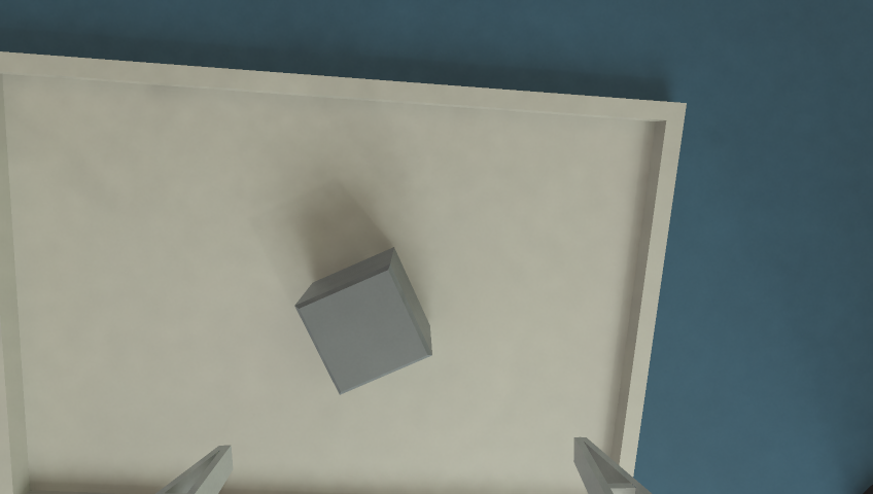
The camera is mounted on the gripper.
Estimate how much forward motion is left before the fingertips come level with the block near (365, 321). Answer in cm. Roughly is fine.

5 cm

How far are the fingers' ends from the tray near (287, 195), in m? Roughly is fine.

0.12 m

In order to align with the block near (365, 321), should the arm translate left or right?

left

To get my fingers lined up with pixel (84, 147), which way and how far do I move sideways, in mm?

left by 135 mm

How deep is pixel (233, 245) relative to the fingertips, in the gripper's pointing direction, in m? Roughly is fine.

0.08 m

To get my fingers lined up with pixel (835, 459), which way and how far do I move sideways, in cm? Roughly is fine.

right by 21 cm

